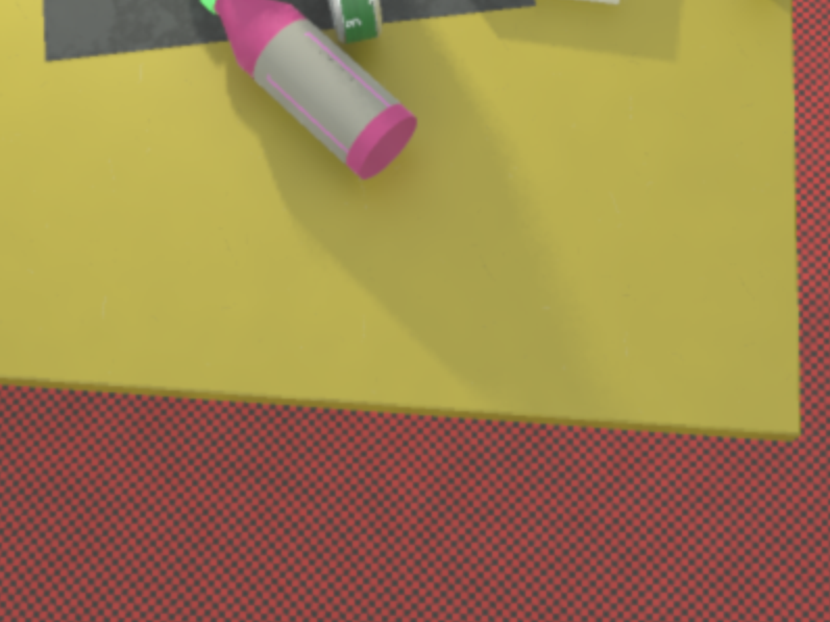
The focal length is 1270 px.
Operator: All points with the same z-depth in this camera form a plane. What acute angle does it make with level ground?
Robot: approx. 16°
